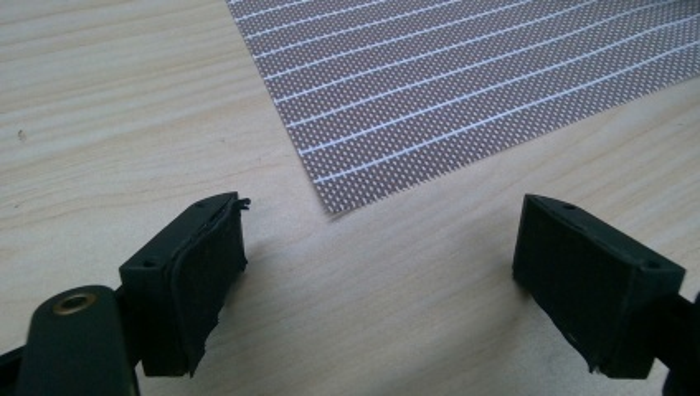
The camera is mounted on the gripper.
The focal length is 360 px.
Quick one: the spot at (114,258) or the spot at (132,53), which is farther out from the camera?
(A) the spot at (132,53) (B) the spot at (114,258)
(A) the spot at (132,53)

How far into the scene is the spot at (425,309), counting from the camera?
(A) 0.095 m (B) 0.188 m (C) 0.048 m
(A) 0.095 m

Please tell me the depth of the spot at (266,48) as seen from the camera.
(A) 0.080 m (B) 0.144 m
(B) 0.144 m

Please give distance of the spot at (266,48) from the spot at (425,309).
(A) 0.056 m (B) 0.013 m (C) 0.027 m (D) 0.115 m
(D) 0.115 m

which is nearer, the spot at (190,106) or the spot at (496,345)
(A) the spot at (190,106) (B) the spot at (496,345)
(B) the spot at (496,345)

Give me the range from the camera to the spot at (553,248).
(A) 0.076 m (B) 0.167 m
(A) 0.076 m

